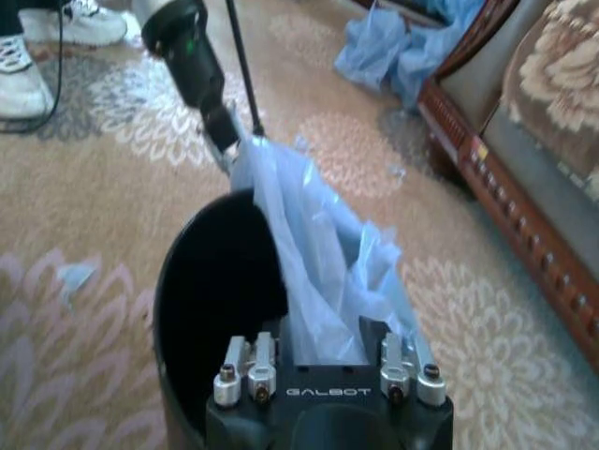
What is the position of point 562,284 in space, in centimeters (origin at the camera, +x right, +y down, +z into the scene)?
(50.9, 7.8, 59.1)

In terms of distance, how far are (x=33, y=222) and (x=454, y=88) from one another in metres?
0.991

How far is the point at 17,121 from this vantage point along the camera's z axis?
2.005 ft

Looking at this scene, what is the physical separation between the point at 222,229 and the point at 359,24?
1.192 meters

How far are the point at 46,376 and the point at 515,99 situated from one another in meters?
0.861

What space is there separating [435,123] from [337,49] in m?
0.602

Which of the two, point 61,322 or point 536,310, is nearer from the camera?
point 61,322

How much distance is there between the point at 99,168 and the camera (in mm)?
597

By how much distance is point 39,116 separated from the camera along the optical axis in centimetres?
62.5

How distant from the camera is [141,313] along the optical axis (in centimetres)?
46.0

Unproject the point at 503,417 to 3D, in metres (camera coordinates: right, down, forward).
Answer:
(0.361, 0.251, 0.544)

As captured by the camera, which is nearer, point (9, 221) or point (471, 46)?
point (9, 221)

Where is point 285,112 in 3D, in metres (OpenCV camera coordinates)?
(-0.050, -0.269, 0.919)

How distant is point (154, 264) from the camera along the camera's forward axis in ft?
1.683

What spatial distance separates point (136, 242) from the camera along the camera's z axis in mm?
527

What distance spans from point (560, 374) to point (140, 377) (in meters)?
0.787

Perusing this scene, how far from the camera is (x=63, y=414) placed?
367mm

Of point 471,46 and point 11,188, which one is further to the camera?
point 471,46

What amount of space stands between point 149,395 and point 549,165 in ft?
2.601

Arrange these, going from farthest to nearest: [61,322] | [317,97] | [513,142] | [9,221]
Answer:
1. [317,97]
2. [513,142]
3. [9,221]
4. [61,322]

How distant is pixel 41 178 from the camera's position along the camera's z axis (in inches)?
21.60

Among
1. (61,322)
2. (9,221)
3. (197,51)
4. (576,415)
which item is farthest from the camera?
(576,415)

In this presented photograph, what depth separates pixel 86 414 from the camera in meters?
0.373
